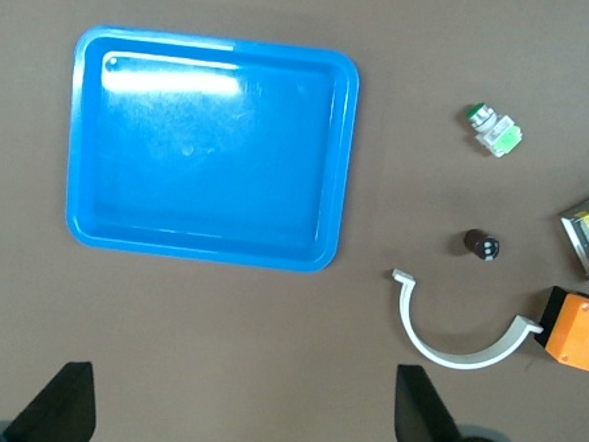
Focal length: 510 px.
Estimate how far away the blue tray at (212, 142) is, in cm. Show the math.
Actual span ≈ 33.2 cm
Edges: (70, 132), (347, 164)
Span in the image = sqrt((347 - 70)^2 + (164 - 132)^2) = 279 px
Distance from the camera = focal length * actual span / span in the image = 510 * 33.2 / 279 = 60.7 cm
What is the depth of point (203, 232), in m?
0.650
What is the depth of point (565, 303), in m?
0.615
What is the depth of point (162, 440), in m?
0.697
